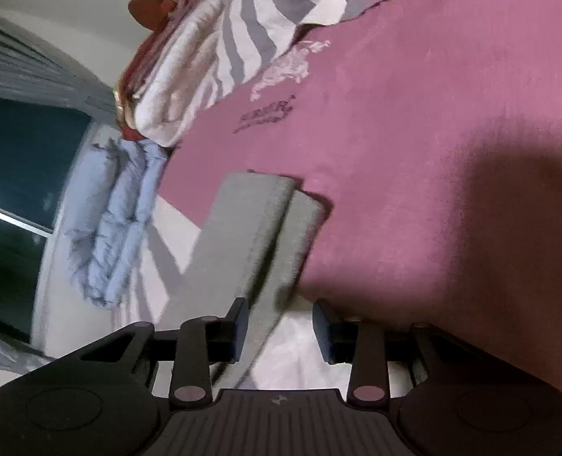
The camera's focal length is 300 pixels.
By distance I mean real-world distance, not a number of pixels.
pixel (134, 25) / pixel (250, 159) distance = 146.5 centimeters
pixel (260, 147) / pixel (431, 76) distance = 20.5 centimeters
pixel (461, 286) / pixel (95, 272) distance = 97.1 centimeters
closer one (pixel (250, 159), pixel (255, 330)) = pixel (255, 330)
